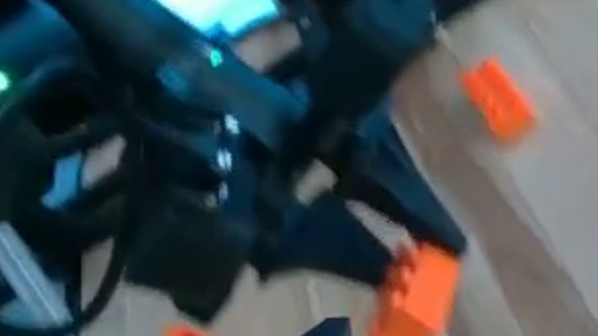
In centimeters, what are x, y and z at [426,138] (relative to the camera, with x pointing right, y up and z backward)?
(10.2, 2.4, -51.7)

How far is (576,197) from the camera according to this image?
0.406 meters

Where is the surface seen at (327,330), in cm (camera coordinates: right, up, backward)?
(0.4, -2.5, -9.9)

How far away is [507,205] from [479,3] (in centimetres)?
22.4

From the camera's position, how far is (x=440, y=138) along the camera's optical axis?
1.666 ft

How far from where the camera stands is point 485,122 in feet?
1.610

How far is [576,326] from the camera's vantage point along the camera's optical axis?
0.356 metres

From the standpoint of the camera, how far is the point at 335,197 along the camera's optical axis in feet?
0.982

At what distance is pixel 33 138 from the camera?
8.40 inches

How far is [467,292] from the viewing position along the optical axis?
1.360 ft

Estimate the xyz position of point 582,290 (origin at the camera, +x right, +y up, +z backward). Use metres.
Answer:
(0.170, -0.073, -0.366)

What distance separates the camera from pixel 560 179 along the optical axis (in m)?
0.422

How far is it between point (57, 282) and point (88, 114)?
1.596 feet

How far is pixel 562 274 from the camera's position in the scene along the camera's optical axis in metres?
0.380
